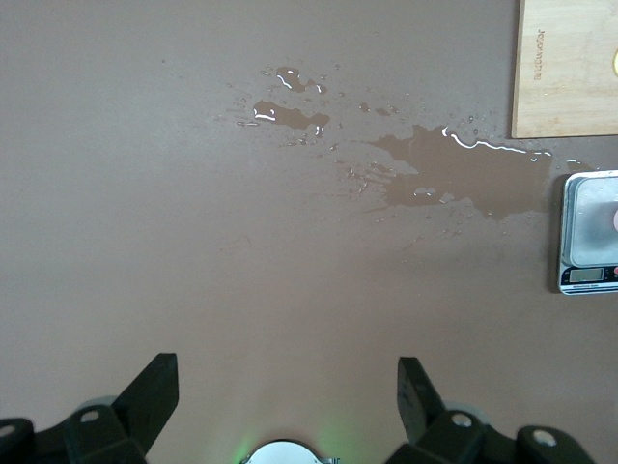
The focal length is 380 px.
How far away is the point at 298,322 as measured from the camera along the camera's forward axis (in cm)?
66.8

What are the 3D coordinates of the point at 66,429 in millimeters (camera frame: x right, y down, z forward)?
(-66, 52, 100)

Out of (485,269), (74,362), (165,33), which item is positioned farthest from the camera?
(74,362)

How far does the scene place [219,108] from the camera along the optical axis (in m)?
0.593

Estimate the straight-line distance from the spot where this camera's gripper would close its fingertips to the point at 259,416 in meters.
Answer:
0.620

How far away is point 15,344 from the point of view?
2.247 feet

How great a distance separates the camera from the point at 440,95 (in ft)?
1.913

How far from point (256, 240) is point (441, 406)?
1.778 feet

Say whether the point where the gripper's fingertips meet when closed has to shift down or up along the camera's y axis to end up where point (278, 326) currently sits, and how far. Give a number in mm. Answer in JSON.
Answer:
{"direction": "down", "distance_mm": 99}

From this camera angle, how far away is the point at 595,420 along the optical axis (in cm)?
70.1

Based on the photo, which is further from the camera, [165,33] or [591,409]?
[591,409]

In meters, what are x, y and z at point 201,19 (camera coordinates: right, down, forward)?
(-0.169, -0.329, 0.566)

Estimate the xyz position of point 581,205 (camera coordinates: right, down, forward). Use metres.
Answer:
(0.421, -0.048, 0.579)

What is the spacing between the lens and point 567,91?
1.864 ft

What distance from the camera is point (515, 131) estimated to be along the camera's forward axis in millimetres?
586

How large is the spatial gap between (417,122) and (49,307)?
0.716 metres

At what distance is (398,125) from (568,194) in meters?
0.290

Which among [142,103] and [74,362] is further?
[74,362]

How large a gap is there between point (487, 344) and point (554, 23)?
1.727 ft

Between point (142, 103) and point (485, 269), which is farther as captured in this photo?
point (485, 269)

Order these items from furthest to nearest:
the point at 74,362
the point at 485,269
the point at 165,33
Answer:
1. the point at 74,362
2. the point at 485,269
3. the point at 165,33

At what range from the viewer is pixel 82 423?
10.1 cm

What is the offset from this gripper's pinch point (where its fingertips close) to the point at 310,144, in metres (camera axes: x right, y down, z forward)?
(0.008, -0.210, 0.439)

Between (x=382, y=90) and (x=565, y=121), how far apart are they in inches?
11.35

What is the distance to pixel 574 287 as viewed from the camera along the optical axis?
0.625m

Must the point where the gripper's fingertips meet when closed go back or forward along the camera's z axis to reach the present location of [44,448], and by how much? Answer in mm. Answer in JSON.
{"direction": "back", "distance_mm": 65}

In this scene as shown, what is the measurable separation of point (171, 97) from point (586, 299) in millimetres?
781
